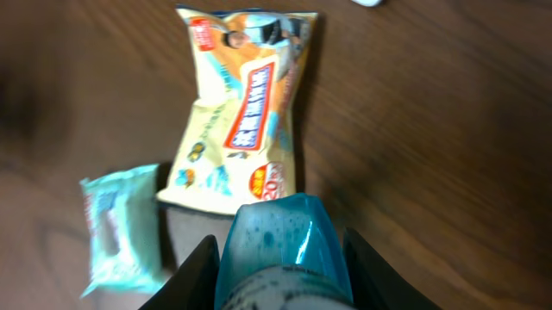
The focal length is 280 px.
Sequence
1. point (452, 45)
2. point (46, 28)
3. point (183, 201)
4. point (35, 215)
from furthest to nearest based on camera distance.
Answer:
point (46, 28)
point (35, 215)
point (452, 45)
point (183, 201)

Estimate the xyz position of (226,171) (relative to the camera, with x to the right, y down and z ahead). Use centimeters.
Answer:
(-4.1, 1.6, 24.3)

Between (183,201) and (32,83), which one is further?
(32,83)

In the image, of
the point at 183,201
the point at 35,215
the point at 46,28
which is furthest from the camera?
the point at 46,28

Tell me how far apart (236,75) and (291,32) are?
0.217 ft

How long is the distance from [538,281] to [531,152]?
0.113m

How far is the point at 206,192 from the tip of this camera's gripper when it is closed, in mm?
161

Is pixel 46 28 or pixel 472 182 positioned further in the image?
pixel 46 28

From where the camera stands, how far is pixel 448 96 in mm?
272

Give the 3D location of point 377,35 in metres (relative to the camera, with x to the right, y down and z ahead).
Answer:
(0.108, -0.122, 0.288)

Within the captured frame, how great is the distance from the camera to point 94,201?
0.879ft

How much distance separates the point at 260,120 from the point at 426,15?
8.12 inches

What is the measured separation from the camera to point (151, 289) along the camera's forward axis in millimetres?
266

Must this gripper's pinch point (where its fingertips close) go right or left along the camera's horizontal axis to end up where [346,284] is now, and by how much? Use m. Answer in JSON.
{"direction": "right", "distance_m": 0.021}

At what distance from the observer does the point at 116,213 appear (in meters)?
0.259

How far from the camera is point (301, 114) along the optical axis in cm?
28.8

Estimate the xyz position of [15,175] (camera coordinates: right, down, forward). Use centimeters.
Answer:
(-30.3, 2.6, 32.6)

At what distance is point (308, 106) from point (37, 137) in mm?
320

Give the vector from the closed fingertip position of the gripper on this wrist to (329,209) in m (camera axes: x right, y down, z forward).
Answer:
(0.055, 0.020, 0.178)

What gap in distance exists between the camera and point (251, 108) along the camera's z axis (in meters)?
0.261

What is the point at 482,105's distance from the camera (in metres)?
0.266

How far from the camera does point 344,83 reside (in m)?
0.286

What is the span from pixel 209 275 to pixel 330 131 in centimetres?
22.0

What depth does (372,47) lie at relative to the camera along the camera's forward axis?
0.287m

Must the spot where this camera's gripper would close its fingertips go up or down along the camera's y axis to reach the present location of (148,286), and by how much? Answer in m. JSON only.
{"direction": "down", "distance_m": 0.091}

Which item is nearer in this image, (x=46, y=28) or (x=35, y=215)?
(x=35, y=215)

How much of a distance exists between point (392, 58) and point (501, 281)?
22.8 centimetres
